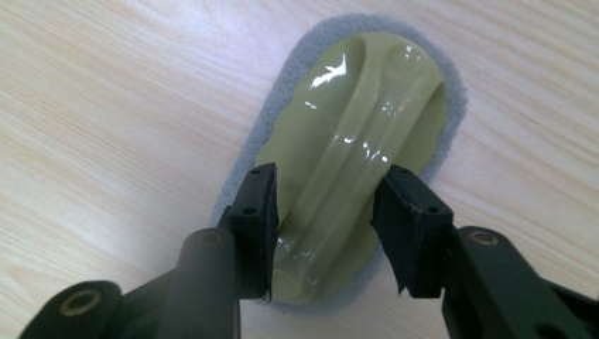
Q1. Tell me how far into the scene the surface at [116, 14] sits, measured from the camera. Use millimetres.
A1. About 151 mm.

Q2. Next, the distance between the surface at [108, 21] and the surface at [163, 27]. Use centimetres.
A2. About 2.8 cm.

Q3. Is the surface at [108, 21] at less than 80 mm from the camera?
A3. No.

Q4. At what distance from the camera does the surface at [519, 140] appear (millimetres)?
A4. Roughly 149 mm from the viewpoint.

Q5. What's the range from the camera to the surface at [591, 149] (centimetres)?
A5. Around 14.8 cm.

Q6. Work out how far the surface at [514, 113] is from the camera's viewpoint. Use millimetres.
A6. The surface at [514, 113] sits about 148 mm away.

